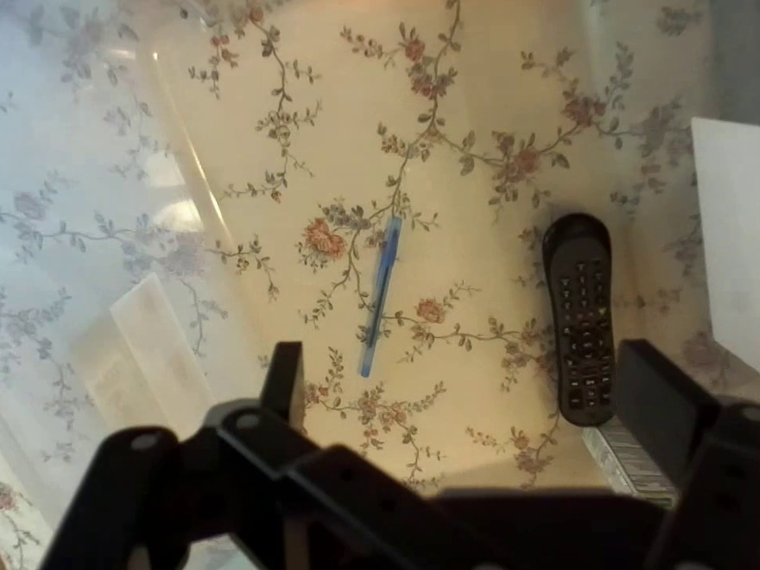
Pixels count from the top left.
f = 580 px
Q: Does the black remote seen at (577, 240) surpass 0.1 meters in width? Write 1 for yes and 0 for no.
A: 0
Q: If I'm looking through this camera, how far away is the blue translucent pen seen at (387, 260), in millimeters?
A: 490 millimeters
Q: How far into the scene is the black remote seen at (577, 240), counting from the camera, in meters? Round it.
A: 0.45 meters
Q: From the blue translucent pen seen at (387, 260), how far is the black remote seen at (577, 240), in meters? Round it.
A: 0.15 meters
